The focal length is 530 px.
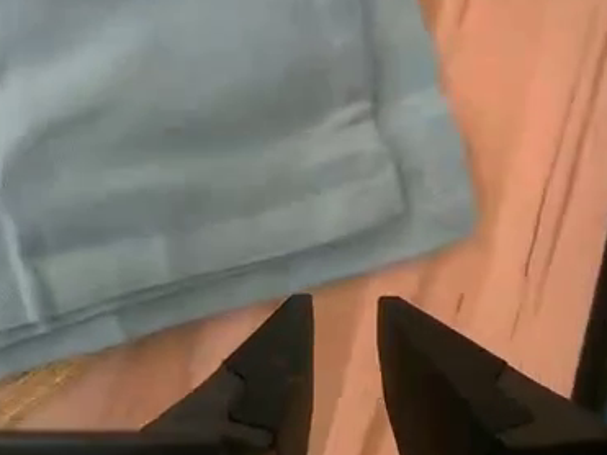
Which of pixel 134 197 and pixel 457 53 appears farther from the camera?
pixel 457 53

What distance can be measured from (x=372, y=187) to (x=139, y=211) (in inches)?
2.76

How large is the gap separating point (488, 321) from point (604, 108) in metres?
0.096

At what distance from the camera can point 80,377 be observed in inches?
5.63

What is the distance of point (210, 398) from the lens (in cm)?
6.3

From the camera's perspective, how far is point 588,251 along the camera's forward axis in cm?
20.4

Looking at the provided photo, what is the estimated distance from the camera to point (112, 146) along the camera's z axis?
142 millimetres

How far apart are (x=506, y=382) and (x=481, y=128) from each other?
0.134 meters

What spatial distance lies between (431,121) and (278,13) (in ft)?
0.197

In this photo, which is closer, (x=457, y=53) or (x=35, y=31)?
(x=35, y=31)

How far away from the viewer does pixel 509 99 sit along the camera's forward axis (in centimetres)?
18.9

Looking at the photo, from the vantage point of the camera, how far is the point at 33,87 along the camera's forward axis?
0.135 metres

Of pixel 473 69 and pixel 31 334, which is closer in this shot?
pixel 31 334

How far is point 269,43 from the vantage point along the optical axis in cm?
15.6

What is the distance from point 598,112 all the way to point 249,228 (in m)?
0.145

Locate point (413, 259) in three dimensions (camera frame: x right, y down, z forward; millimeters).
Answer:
(36, 11, 177)

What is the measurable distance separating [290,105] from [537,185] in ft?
0.325

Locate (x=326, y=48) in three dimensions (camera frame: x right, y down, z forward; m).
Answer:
(0.007, -0.055, 0.162)

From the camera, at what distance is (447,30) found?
0.591ft

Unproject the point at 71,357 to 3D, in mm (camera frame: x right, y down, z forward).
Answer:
(-62, 35, 139)

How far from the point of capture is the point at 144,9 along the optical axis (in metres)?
0.144
